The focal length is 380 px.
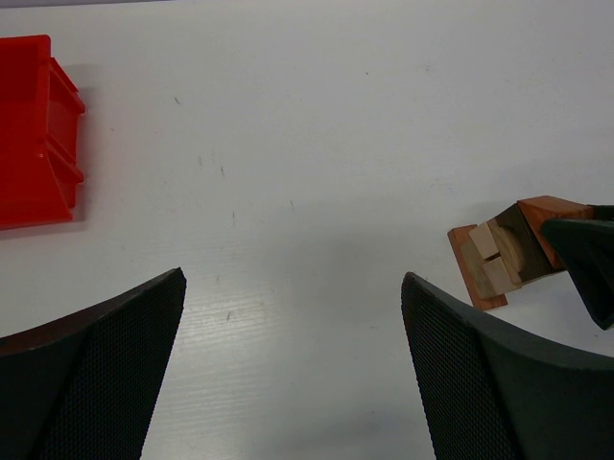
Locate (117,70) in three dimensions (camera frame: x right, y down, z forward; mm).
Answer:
(-230, -199, 455)

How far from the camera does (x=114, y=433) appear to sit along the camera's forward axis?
0.319 ft

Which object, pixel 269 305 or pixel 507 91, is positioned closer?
pixel 269 305

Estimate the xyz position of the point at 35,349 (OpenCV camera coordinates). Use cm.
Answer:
(-5.2, 2.3, 7.2)

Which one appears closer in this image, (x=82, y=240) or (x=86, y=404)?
(x=86, y=404)

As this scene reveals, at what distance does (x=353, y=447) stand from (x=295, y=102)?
1.236 ft

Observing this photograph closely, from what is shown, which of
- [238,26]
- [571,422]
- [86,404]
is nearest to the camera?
[571,422]

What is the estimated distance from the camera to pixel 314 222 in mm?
406

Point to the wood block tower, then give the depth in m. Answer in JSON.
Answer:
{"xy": [502, 255], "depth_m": 0.324}

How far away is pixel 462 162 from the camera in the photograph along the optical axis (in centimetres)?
44.4

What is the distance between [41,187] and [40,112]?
6.8 cm

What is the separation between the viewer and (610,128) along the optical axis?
18.68 inches

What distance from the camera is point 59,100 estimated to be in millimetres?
379

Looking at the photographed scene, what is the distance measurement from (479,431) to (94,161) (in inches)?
17.61

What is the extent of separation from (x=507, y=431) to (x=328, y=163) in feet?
1.247

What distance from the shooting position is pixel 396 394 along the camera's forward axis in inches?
13.90

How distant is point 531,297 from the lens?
0.393 metres

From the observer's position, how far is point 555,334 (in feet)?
1.251
